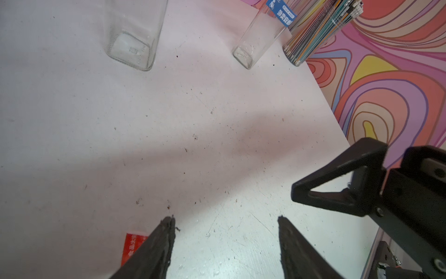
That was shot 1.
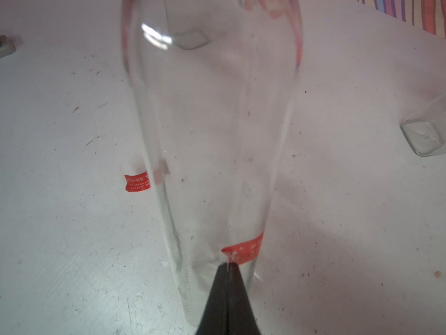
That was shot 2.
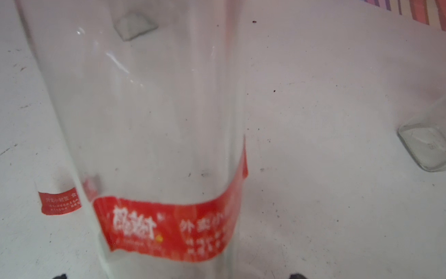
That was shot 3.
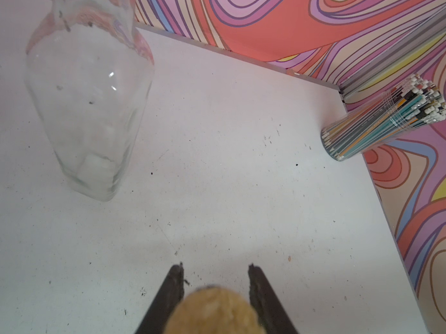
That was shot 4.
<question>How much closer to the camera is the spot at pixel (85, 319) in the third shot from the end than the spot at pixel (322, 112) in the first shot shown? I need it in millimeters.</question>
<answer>310</answer>
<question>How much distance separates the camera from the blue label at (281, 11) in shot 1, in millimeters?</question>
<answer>257</answer>
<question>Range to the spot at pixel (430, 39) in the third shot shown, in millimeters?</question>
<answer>408</answer>
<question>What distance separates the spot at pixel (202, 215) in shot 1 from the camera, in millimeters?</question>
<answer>182</answer>
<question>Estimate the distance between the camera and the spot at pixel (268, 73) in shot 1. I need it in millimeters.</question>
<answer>401</answer>
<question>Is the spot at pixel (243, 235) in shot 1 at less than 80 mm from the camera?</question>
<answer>Nope</answer>
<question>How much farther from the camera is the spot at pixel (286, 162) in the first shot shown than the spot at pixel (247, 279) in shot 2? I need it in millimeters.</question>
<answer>111</answer>
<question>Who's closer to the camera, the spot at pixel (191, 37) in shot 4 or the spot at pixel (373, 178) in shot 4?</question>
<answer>spot at pixel (191, 37) in shot 4</answer>
